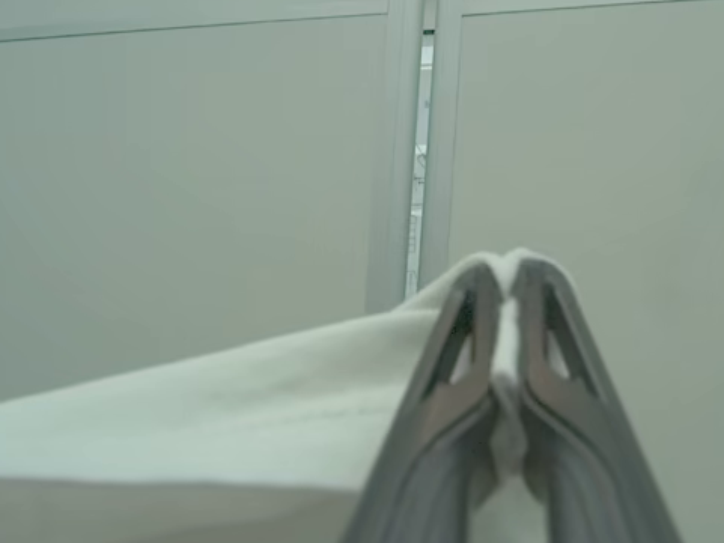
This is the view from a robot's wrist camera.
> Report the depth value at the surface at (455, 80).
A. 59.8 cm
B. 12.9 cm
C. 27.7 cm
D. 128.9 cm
A
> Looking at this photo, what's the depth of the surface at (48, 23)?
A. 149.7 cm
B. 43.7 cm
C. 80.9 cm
C
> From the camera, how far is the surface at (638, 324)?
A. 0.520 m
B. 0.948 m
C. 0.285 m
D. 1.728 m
A
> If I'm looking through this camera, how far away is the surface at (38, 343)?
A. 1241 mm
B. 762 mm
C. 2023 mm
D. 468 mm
B
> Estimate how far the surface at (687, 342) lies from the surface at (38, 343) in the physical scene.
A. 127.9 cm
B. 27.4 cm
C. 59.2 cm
C
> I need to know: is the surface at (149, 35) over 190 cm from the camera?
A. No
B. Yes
A
